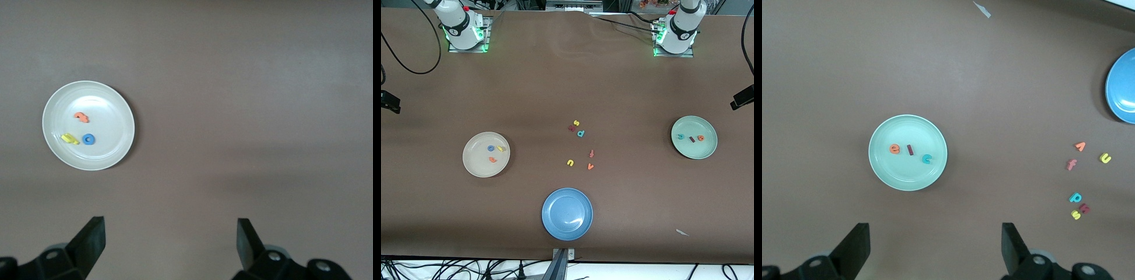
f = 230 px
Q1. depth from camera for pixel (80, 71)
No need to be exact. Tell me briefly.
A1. Looks like 495 mm.

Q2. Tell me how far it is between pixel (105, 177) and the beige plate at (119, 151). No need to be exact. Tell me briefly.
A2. Just about 77 mm.

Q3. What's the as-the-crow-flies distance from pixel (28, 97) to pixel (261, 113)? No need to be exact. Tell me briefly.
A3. Roughly 533 mm in a straight line.

